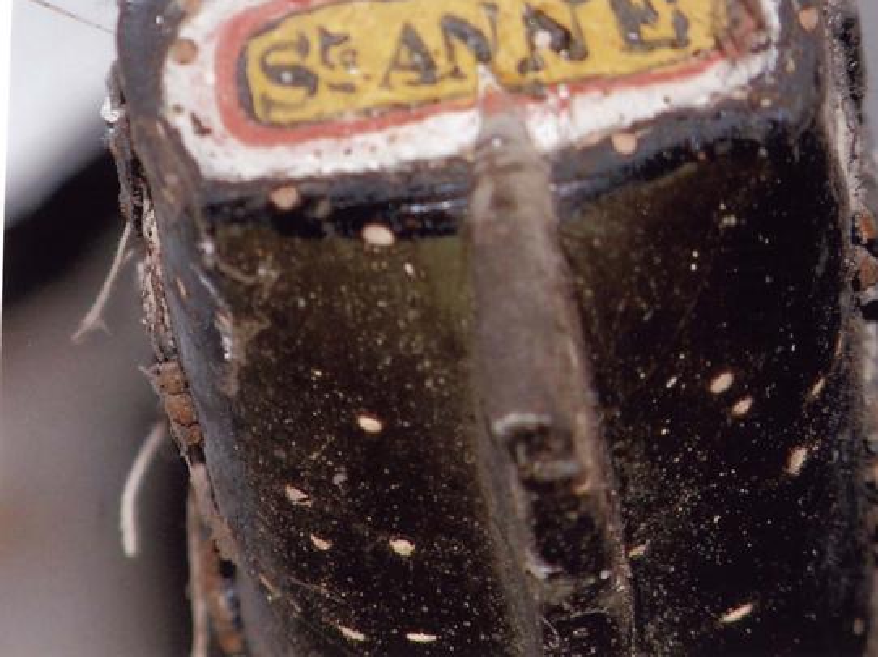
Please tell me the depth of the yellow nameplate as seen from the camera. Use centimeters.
13.0 centimetres or so.
